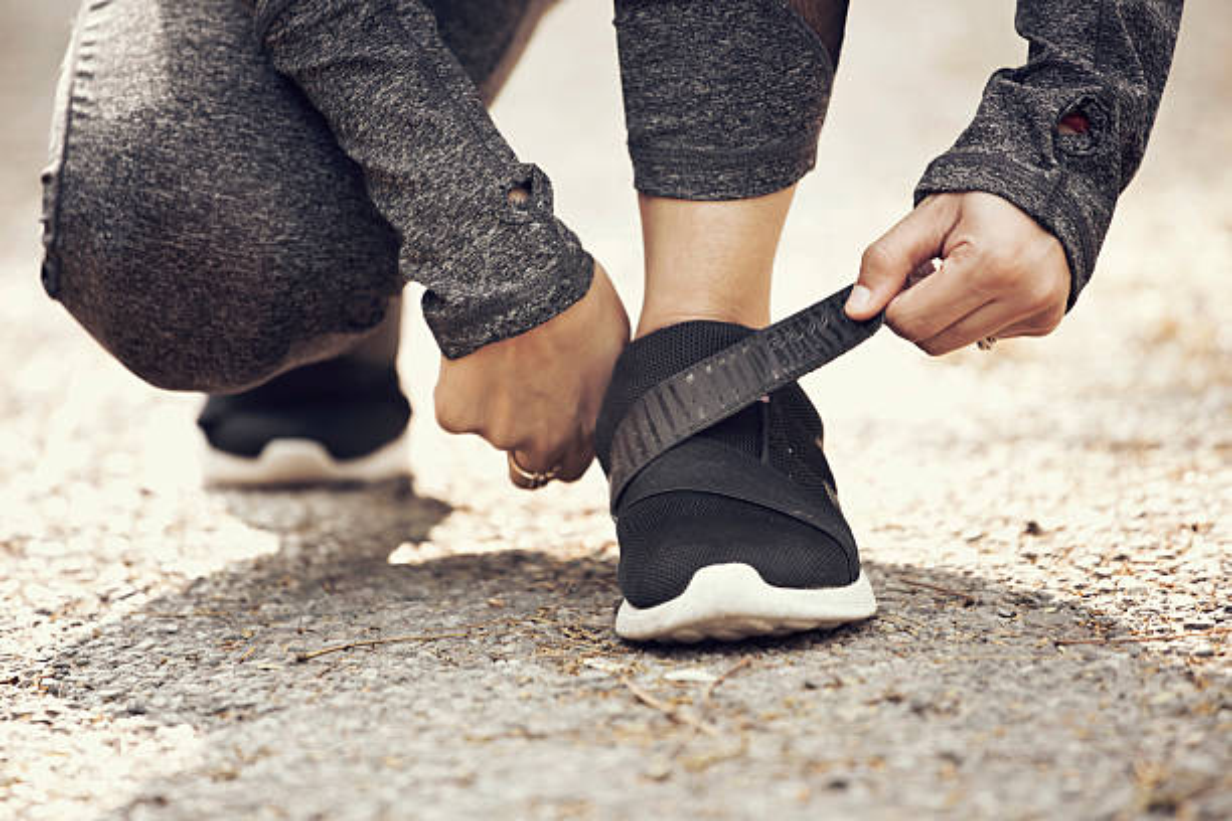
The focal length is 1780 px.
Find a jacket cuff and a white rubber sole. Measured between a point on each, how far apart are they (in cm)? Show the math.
Jacket cuff: pixel (1035, 200), depth ≈ 65.6 cm
White rubber sole: pixel (743, 608), depth ≈ 63.2 cm
Offset across the image ≈ 18.4 cm
Depth offset = 65.6 − 63.2 = 2.4 cm
Straight-line distance = √(offset across the image² + depth offset²) = √(18.4² + 2.4²) = 18.6 cm
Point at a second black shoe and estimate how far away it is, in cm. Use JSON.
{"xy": [309, 427], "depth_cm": 96.1}
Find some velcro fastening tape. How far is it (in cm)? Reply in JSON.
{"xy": [731, 383], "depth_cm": 68.6}
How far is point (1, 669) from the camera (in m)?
0.69
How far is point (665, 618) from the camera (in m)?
0.64
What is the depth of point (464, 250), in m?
0.70
